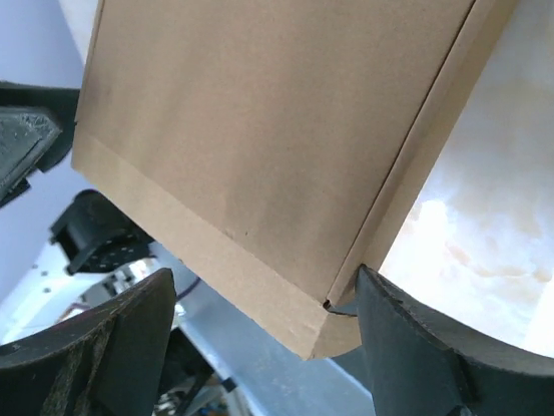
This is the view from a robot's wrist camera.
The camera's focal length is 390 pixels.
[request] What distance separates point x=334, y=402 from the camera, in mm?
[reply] 431mm
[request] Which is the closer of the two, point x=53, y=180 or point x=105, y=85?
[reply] point x=105, y=85
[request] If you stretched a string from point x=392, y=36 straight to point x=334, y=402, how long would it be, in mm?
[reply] 409mm
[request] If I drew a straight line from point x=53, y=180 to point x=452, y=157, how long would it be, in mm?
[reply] 711mm
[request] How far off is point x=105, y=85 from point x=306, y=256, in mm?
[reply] 155mm
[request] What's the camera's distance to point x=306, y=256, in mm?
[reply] 151mm
